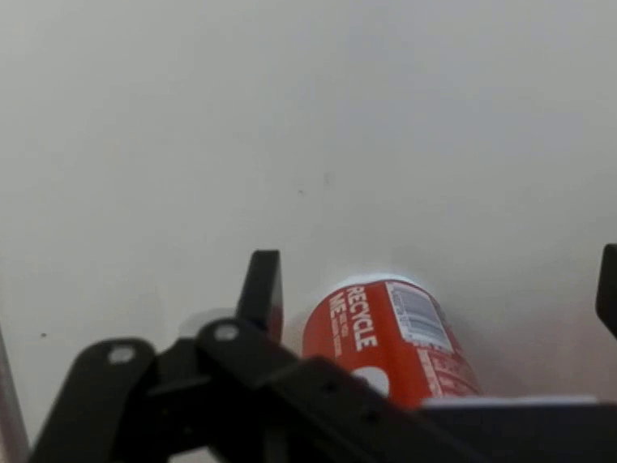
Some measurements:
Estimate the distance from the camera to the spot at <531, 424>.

Estimated at 8.9 cm.

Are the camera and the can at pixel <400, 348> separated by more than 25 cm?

No.

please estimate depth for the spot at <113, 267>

Roughly 22.9 cm.

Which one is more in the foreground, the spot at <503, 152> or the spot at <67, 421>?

Looks like the spot at <67, 421>.

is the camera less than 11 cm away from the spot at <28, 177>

No.

